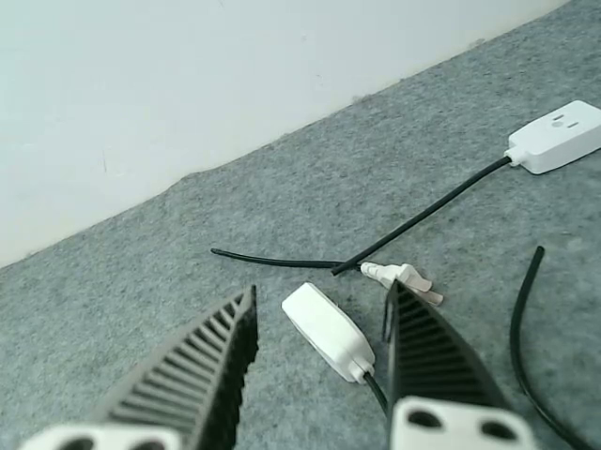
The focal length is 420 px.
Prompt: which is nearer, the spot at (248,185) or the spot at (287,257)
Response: The spot at (287,257).

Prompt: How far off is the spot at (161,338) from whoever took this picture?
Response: 28.8 centimetres.

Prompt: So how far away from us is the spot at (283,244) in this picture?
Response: 30.8 centimetres.

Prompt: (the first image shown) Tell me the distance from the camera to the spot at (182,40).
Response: 36.2 centimetres.

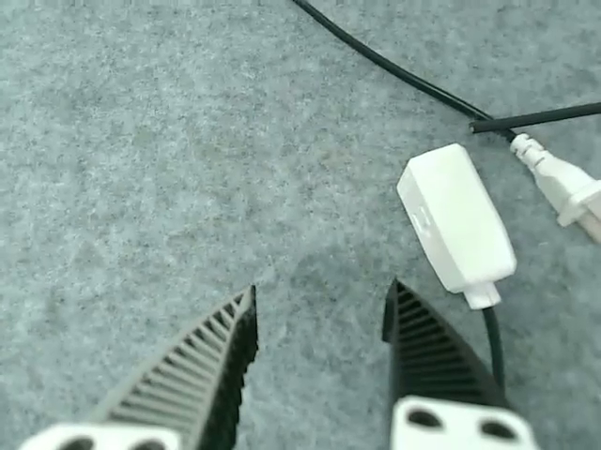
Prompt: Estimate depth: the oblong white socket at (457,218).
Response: 14.3 centimetres.

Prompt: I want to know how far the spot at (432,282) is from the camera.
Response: 16.6 centimetres.

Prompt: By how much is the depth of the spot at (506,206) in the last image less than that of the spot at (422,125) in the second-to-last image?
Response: 17.2 centimetres.

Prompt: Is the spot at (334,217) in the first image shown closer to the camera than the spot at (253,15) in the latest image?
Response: No.

